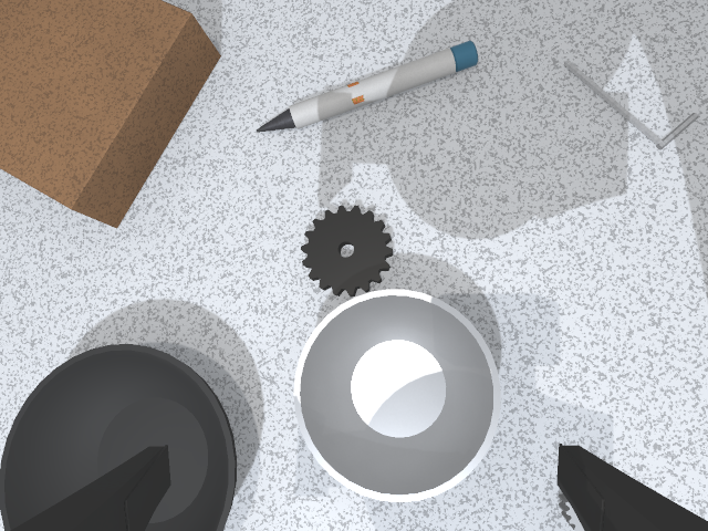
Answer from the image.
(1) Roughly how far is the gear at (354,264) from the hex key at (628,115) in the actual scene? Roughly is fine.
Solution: 6 in.
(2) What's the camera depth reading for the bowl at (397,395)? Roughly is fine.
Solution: 10 in.
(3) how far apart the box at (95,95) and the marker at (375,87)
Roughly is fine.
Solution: 6 in.
